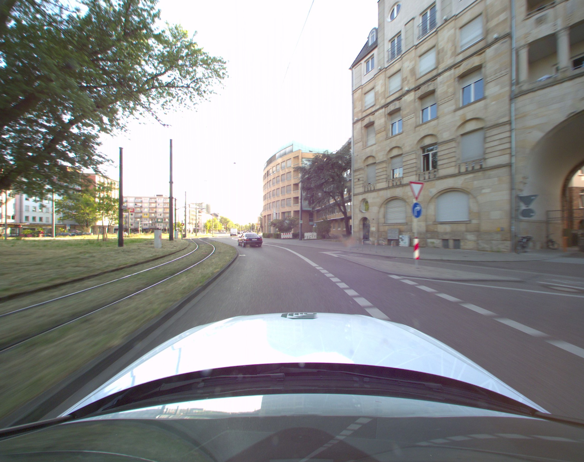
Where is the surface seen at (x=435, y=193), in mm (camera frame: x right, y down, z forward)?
(11078, -2840, 17383)

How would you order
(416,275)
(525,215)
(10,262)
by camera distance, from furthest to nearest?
(525,215) → (10,262) → (416,275)

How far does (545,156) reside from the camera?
598 inches

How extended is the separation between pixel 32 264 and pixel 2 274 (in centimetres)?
176

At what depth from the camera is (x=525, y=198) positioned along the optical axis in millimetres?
13177

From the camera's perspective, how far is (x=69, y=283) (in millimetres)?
6063

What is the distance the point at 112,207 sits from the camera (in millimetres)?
20614

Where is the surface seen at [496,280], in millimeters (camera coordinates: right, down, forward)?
(5583, 1390, 6088)

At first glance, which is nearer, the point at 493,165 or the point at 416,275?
the point at 416,275

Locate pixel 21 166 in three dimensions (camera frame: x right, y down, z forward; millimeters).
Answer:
(-13413, -3053, 10662)

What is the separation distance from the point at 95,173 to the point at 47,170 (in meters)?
2.24

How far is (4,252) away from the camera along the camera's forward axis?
10072 mm

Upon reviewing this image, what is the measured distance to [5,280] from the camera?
18.0 ft

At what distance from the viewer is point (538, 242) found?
15787 millimetres

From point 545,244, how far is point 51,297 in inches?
1077

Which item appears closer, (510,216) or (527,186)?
(510,216)

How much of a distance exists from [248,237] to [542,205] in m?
23.4

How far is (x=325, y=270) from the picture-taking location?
8.13 meters

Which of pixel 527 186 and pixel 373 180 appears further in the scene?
pixel 373 180

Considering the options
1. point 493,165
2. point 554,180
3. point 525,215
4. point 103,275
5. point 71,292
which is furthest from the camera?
point 554,180

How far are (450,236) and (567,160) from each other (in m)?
11.4

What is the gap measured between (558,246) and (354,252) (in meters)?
15.4

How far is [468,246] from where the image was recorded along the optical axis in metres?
15.5
